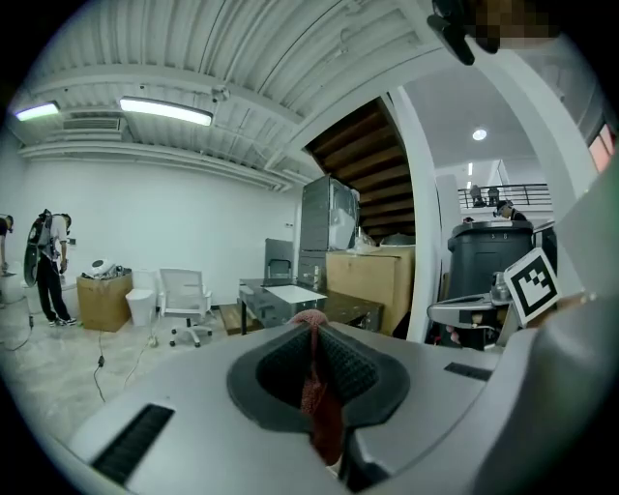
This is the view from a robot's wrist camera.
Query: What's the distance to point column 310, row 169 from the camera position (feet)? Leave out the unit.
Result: 8.6
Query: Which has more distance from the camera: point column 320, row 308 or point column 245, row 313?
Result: point column 245, row 313
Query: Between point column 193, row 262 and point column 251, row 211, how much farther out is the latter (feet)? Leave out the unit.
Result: 2.3
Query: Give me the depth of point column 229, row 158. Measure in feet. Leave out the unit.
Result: 7.6
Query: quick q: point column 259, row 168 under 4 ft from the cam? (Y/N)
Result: N
